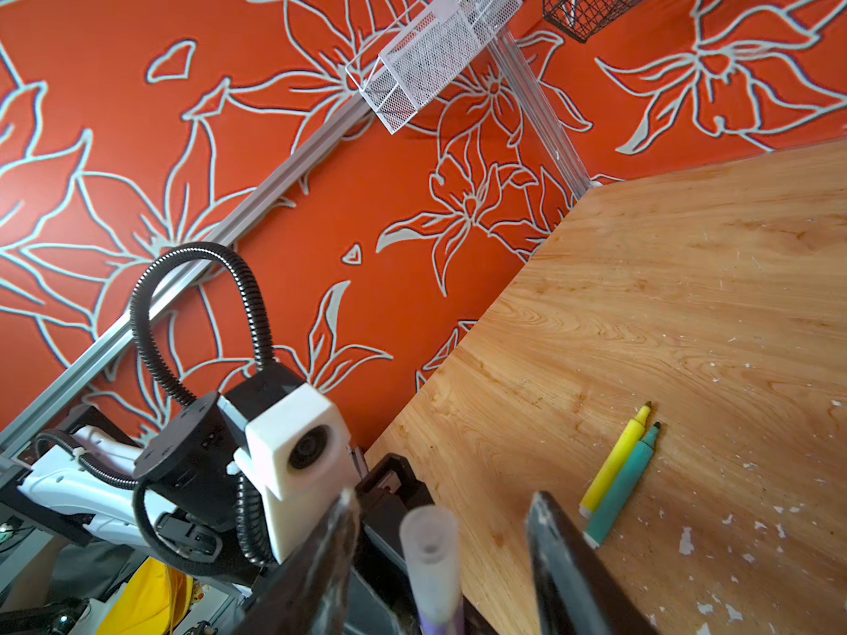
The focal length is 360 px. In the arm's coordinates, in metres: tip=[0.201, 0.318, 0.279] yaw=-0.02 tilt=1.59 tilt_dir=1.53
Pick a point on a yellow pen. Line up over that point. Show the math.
Yellow pen: pixel (614, 464)
Going straight down, the gripper lands at: (462, 530)
Error right in the picture ≈ 0.010 m
Error up in the picture ≈ 0.176 m
Picture right, in the arm's axes = (cos(yaw), sin(yaw)) = (cos(-0.02), sin(-0.02)) = (1.000, -0.020)
Picture up, in the arm's axes = (-sin(yaw), cos(yaw)) = (0.020, 1.000)
Move = error right · picture right + error up · picture up = 0.010 · (1.000, -0.020) + 0.176 · (0.020, 1.000) = (0.014, 0.176) m
New position = tip + move = (0.201, 0.318) + (0.014, 0.176) = (0.215, 0.494) m
Distance to move = √(0.014² + 0.176²) = 0.177 m
Lined up before the move (within 0.02 m)? 0.177 ≥ 0.02, so no
